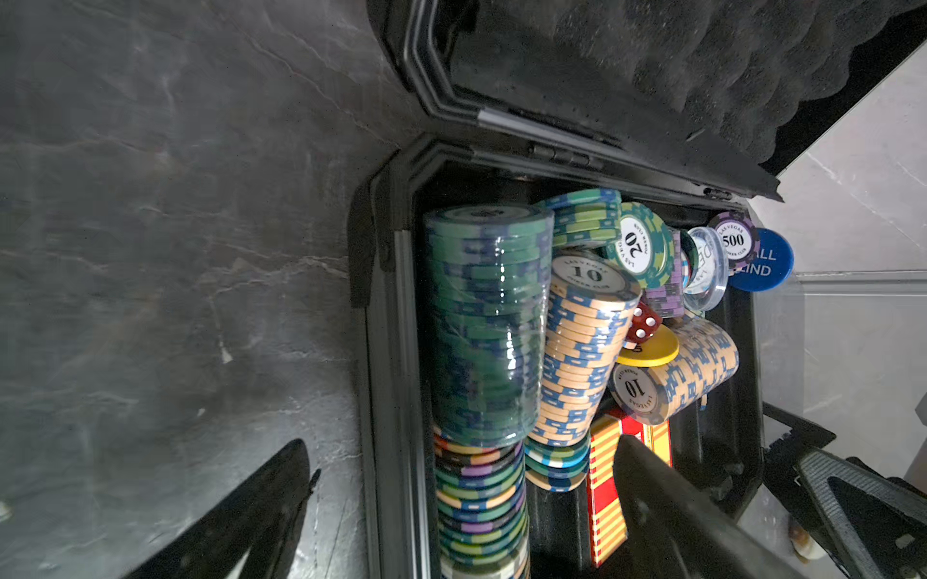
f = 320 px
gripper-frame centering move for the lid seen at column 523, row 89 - Right by 0.019 m; up by 0.092 m.
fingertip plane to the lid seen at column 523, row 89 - 0.051 m.
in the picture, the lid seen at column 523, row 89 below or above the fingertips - Above.
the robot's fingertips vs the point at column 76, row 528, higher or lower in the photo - Higher.
